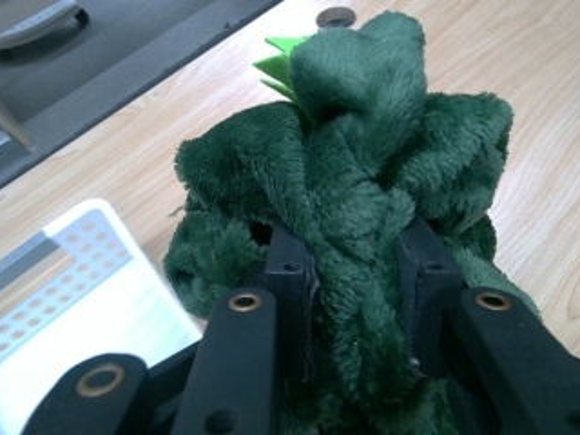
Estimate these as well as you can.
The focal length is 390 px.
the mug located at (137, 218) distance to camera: Can't see any mug
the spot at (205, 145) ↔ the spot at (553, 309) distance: 28.0 cm
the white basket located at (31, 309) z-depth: 31.1 cm
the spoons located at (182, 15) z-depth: No spoons visible
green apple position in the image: Not in this picture
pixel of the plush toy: (357, 200)
